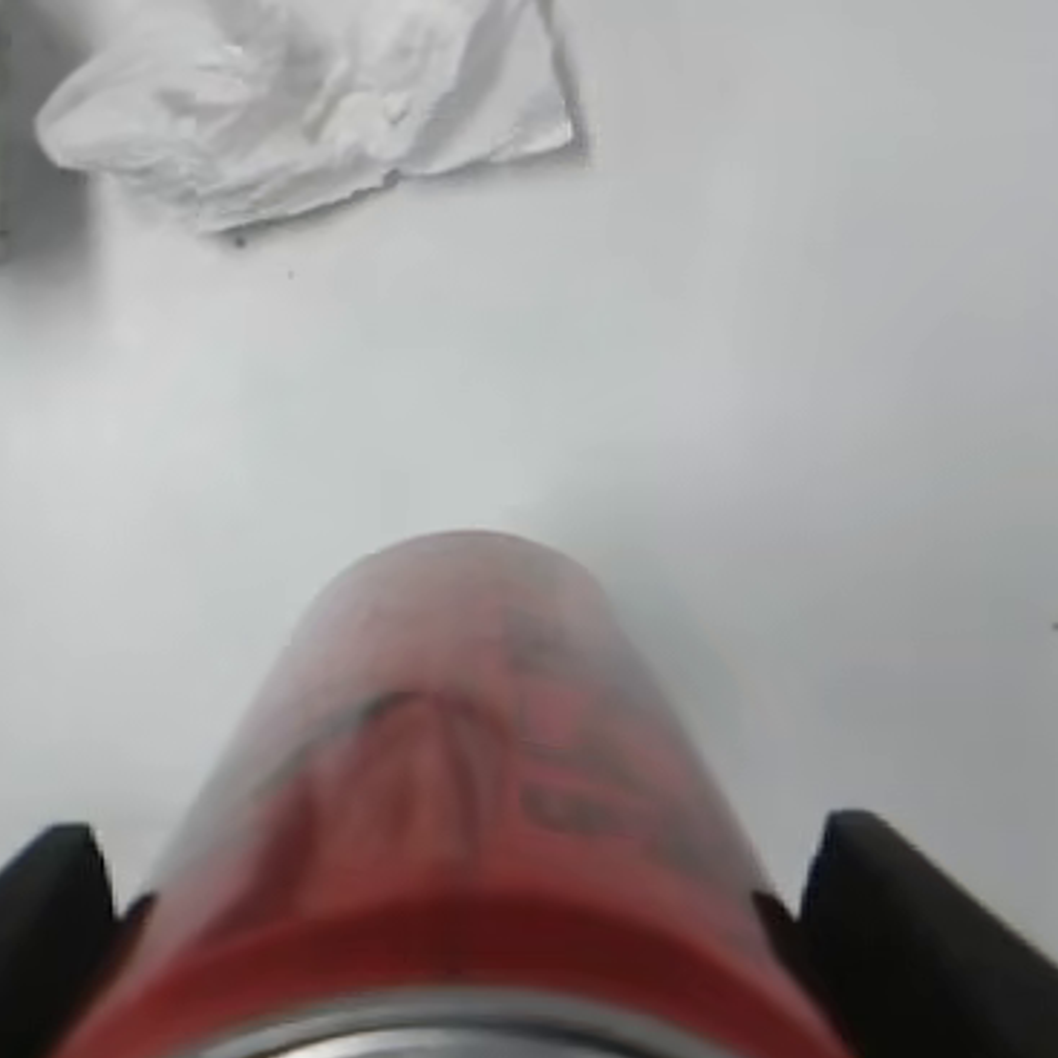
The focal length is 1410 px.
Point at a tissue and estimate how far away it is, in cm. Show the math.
Position in the image: (237, 113)
Opposite edges: (41, 116), (569, 116)
Size in the image = 569 − 41 = 528 px
Real size ≈ 10.4 cm
Depth = focal length × real size ÷ size in the image = 1410 × 10.4 ÷ 528 = 27.8 cm
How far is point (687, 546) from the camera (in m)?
0.322
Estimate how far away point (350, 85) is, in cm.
28.6
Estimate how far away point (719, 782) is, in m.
0.333
